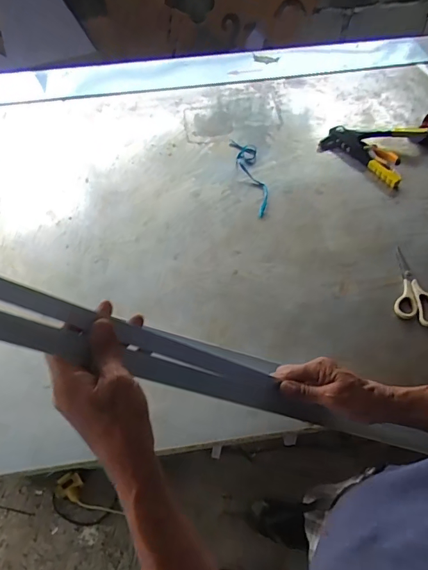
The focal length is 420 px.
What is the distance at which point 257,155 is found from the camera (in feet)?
3.65

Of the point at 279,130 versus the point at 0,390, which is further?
the point at 279,130

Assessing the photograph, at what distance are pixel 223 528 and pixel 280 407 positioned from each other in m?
0.95

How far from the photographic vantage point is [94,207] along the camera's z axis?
980 mm

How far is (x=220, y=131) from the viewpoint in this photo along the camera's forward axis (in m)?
1.18

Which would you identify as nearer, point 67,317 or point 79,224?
point 67,317

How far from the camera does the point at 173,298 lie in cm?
81.3

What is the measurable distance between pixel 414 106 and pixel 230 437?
113.8 cm

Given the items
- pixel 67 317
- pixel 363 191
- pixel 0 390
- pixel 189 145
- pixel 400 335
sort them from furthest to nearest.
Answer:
pixel 189 145
pixel 363 191
pixel 400 335
pixel 0 390
pixel 67 317

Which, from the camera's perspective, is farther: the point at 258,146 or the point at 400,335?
the point at 258,146

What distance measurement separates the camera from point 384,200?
1.00 metres

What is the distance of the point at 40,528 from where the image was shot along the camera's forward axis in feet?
4.19

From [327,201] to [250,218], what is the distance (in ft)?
0.63

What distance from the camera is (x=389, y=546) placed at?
339mm

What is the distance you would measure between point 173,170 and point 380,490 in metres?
0.85

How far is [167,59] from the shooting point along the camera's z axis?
4.874 ft

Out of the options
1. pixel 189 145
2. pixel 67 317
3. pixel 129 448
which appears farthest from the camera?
pixel 189 145

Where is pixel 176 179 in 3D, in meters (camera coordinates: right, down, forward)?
(-0.092, -0.260, 1.035)

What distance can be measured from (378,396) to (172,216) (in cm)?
61.6

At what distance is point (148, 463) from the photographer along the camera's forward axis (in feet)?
1.14

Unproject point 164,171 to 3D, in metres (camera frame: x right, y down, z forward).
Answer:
(-0.121, -0.279, 1.043)

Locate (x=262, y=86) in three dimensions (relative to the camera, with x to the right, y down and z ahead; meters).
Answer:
(0.147, -0.603, 1.283)

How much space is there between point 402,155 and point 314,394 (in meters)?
0.84
